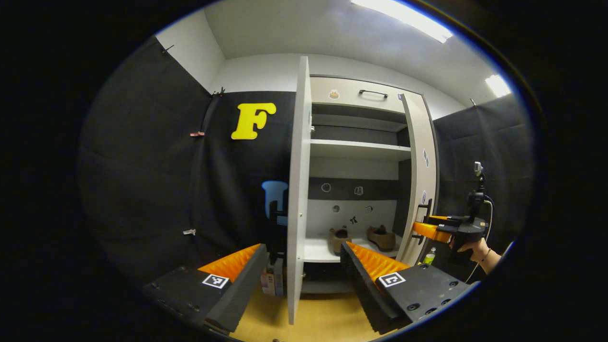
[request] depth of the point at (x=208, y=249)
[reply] 0.800m from the camera.
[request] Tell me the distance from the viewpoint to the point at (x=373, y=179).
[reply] Approximately 0.724m.
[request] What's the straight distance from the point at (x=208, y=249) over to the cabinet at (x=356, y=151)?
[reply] Around 1.168m, point to point.
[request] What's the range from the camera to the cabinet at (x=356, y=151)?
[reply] Around 0.579m.
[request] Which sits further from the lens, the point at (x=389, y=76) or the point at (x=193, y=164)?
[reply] The point at (x=389, y=76) is further away.
